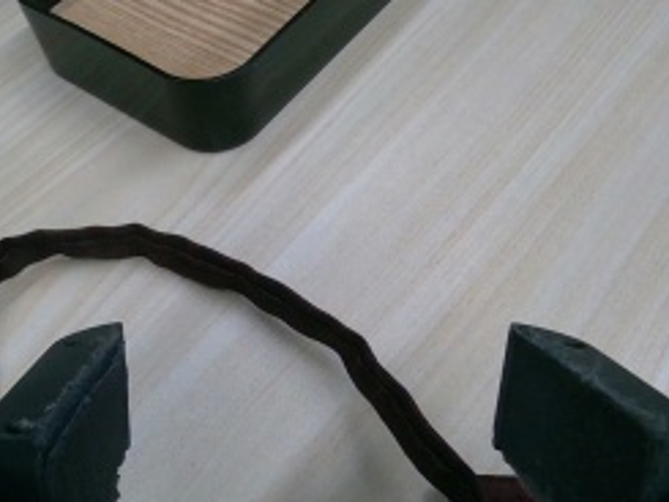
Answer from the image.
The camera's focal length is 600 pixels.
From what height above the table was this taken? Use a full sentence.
The lens's height over the table is 15.2 cm.
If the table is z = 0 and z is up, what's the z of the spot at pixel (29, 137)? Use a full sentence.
Measured up from the table, the spot at pixel (29, 137) is at 0.0 cm.
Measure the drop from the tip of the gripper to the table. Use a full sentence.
To bring its tips level with the table, the hand must descend 4.7 cm.
